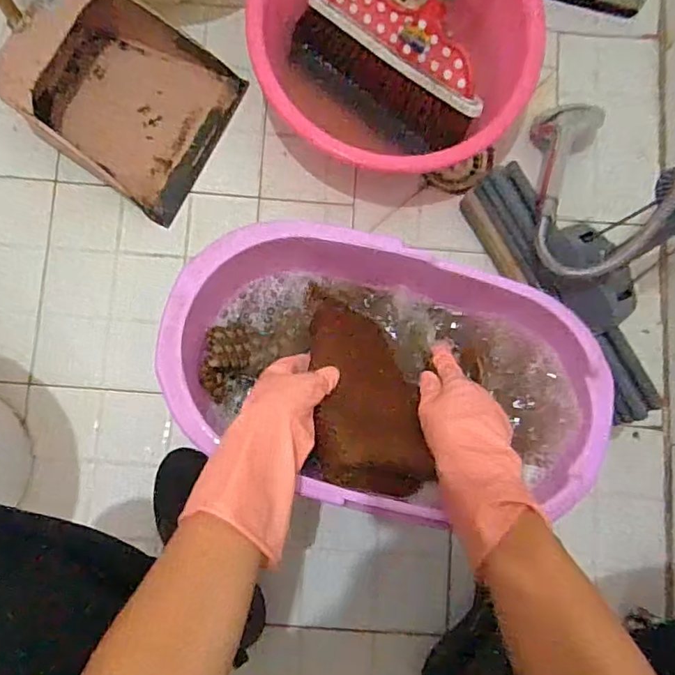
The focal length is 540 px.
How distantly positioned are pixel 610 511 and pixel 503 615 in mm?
540

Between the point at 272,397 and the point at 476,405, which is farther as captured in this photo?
the point at 476,405

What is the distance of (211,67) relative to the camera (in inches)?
34.83

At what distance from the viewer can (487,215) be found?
0.85 metres

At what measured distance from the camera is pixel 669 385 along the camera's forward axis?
846 mm

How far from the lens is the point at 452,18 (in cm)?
87.5

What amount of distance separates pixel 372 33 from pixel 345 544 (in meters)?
0.72

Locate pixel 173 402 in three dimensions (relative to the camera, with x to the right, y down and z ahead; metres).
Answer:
(-0.161, 0.066, 0.517)

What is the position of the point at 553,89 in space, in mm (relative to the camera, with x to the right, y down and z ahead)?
(340, -388, 929)

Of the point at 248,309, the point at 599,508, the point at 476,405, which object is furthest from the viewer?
the point at 599,508

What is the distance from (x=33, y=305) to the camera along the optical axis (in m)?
0.81

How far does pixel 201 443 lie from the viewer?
1.649 feet

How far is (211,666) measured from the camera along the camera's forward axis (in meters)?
0.33

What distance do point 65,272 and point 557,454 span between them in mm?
731

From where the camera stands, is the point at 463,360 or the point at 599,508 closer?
the point at 463,360

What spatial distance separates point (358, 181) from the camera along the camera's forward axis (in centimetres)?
87.8

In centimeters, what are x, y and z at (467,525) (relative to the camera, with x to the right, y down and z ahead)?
(10.8, 16.1, 45.2)

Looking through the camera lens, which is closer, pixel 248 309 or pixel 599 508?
pixel 248 309

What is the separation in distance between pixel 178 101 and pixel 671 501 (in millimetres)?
967

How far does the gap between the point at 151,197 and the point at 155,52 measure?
0.23m

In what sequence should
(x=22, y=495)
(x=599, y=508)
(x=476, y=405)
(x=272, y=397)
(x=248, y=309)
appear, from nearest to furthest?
1. (x=272, y=397)
2. (x=476, y=405)
3. (x=248, y=309)
4. (x=22, y=495)
5. (x=599, y=508)

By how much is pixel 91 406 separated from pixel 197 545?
494 mm

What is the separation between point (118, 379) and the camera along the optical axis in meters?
0.80
